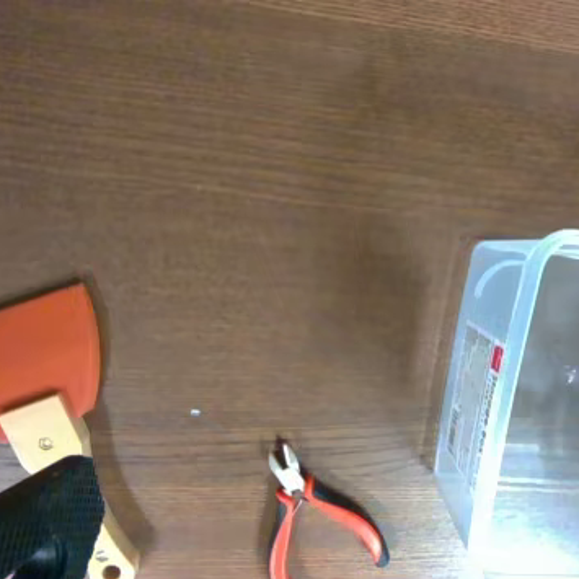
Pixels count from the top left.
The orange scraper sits 27 centimetres from the gripper's fingertips.
